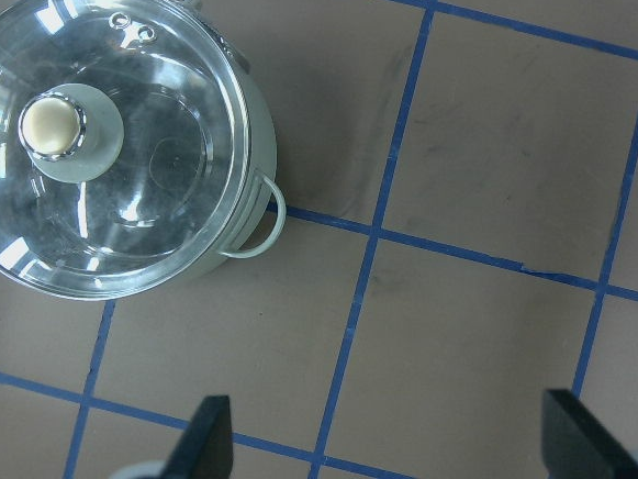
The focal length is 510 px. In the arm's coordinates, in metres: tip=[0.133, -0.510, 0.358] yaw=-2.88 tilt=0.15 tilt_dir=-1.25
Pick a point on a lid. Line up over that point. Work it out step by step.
Lid: pixel (120, 122)
Where the gripper would land: (361, 290)
Offset right in the picture ≈ -0.171 m
Offset up in the picture ≈ 0.139 m
Picture right, in the arm's axes = (cos(yaw), sin(yaw)) = (cos(-2.88), sin(-2.88)) = (-0.966, -0.259)
Picture up, in the arm's axes = (-sin(yaw), cos(yaw)) = (0.259, -0.966)
Move = offset right · picture right + offset up · picture up = -0.171 · (-0.966, -0.259) + 0.139 · (0.259, -0.966) = (0.201, -0.090) m
Target = tip + move = (0.133, -0.510) + (0.201, -0.090) = (0.334, -0.600) m
Length of the move = √(0.201² + (-0.090)²) = 0.220 m
Lined up to begin with (within 0.02 m)? 0.220 ≥ 0.02, so no
